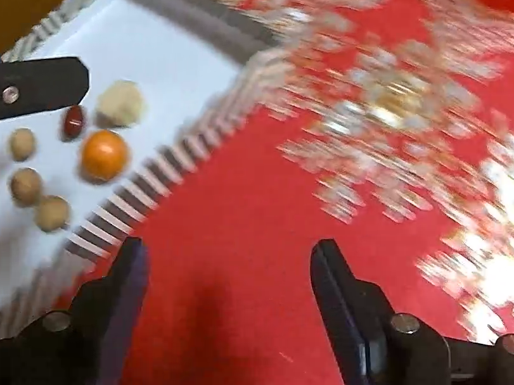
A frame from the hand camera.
<question>Would it be wrong to say the pale peeled fruit chunk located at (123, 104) is in the right half of the picture? Answer in JSON.</question>
<answer>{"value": "yes"}</answer>
<question>For the pale peeled fruit chunk to come late in a sideways sweep across the picture, which side should the sweep start on, right or left? Answer in JSON.</question>
<answer>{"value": "right"}</answer>
